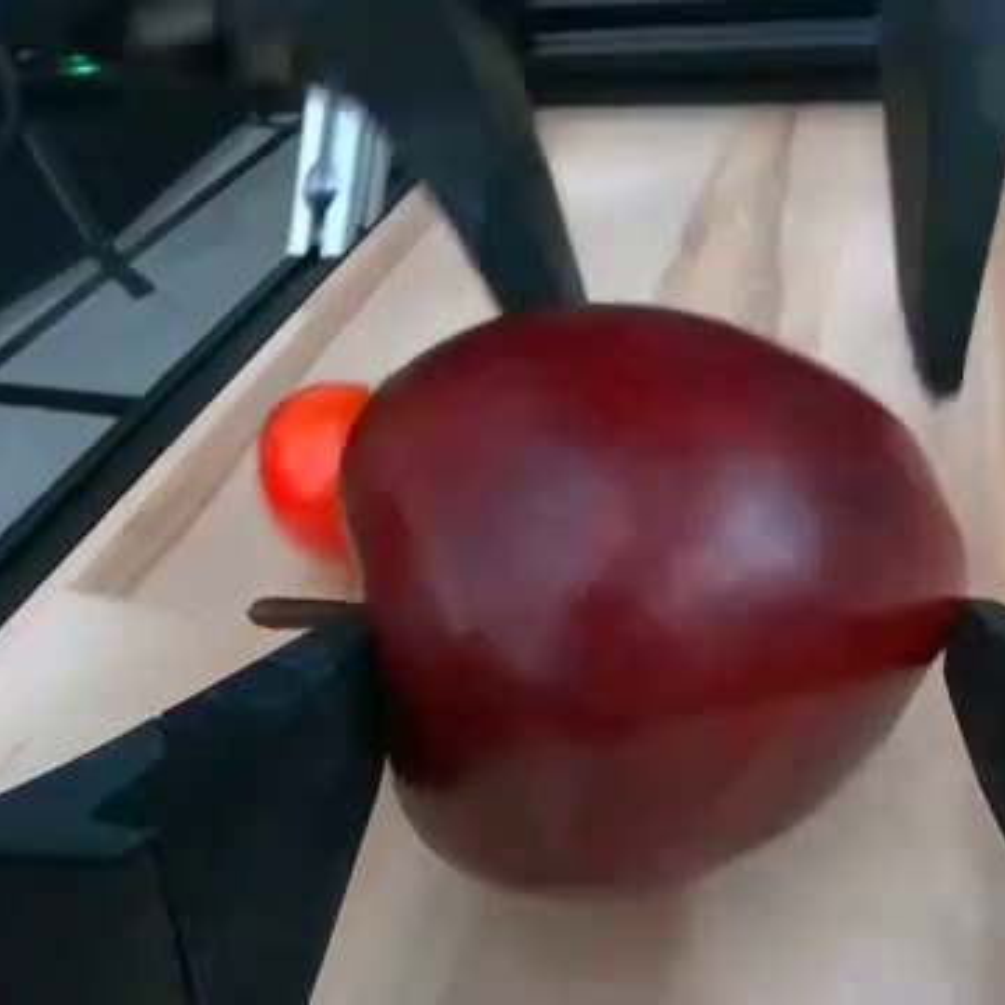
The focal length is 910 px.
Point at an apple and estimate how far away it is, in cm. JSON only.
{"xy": [654, 534], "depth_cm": 8.6}
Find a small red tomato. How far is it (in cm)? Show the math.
Position in the image: (308, 428)
Edge pixels: (297, 545), (318, 384)
Apparent size = √((318 − 297)² + (545 − 384)²) = 162 px
Actual size ≈ 2.9 cm
Depth = focal length × actual size / apparent size = 910 × 2.9 / 162 = 16.3 cm
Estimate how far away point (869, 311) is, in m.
0.216
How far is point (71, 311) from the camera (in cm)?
198.8
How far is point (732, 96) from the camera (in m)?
0.318
